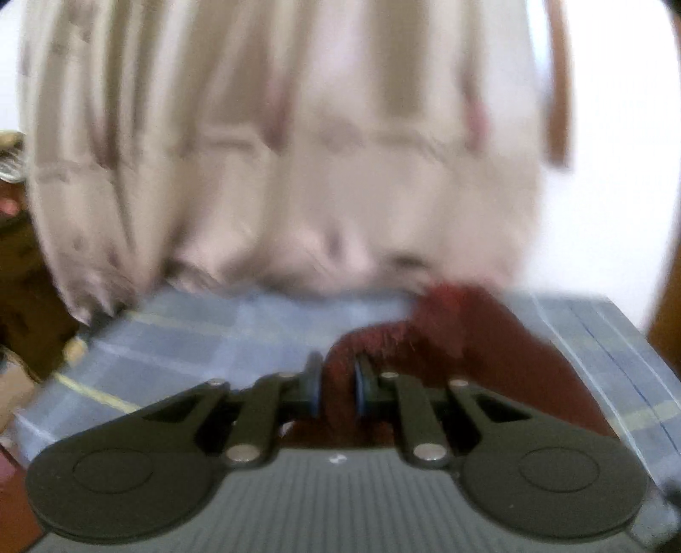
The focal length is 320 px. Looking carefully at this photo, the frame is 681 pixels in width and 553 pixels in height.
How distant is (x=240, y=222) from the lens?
0.56 meters

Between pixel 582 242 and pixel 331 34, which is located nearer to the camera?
pixel 331 34

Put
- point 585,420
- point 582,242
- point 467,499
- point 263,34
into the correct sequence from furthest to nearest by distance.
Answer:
point 582,242, point 263,34, point 585,420, point 467,499

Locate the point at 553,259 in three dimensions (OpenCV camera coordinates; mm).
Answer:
(513, -52, 630)

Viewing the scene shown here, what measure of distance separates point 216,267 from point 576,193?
2.628 feet

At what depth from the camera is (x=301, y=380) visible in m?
0.10

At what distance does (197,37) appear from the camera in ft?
1.48

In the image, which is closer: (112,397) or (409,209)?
(112,397)

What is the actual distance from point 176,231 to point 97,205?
12.22 inches

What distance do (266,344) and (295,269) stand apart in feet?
0.67

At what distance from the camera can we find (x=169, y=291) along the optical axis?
0.61 metres

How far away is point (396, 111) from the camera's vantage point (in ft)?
1.72

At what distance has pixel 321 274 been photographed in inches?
25.50

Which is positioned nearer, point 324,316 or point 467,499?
point 467,499

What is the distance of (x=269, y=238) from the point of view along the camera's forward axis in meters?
0.62

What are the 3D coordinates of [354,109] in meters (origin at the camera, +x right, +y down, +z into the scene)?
(0.030, -0.337, 0.554)

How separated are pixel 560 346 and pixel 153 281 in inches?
33.76

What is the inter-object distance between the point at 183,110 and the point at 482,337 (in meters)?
0.70

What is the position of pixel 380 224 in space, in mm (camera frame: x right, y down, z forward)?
(79, -108, 589)

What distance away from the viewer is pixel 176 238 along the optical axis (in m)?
0.65

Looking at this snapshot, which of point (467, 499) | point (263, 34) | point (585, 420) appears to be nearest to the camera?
point (467, 499)

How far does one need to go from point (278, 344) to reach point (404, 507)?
1.505 feet

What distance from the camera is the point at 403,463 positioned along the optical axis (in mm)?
56
